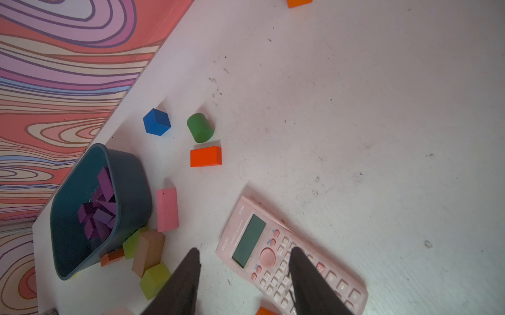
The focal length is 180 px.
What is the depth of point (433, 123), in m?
0.162
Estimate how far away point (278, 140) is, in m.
0.228
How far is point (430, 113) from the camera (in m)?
0.163
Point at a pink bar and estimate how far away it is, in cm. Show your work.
Position in the image: (166, 209)
Opposite edges: (156, 209), (177, 208)
Size in pixels = sqrt((177 - 156)^2 + (209 - 208)^2) = 21 px
Actual size: about 3.2 cm
Distance from the camera = focal length * actual size / size in pixels = 180 * 3.2 / 21 = 27.4 cm
